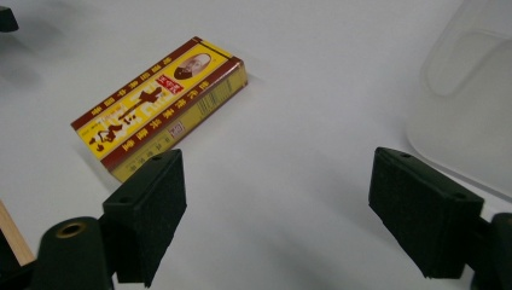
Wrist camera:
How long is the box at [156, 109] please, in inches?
4.7 inches
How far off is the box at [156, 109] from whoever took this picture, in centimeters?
18.1 centimeters
